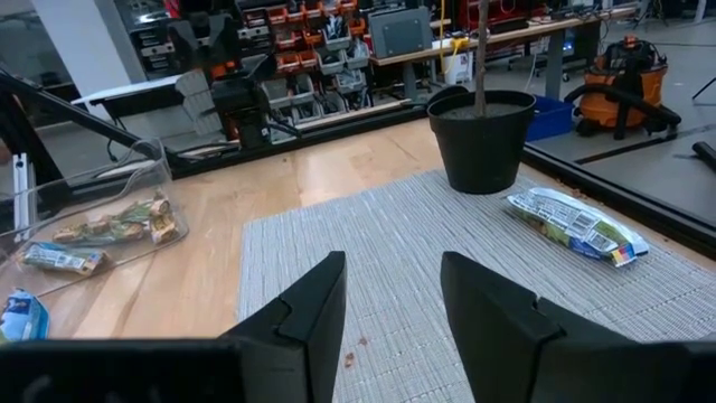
Question: Find out if the spot at pixel column 505, row 263 is farther than 20 centimetres from the camera
A: No
B: Yes
Answer: B

Question: I need to know: is the grey mat seen at column 405, row 249 over 60 centimetres from the camera?
A: No
B: Yes
Answer: A

Question: Need to know if the spot at pixel column 244, row 242 is further from the camera than the spot at pixel column 498, row 263.
A: Yes
B: No
Answer: A

Question: Compute the norm of the vector from the spot at pixel column 479, row 91 to the spot at pixel column 505, row 263.
A: 5.5 centimetres
B: 20.4 centimetres
C: 10.6 centimetres
Answer: B

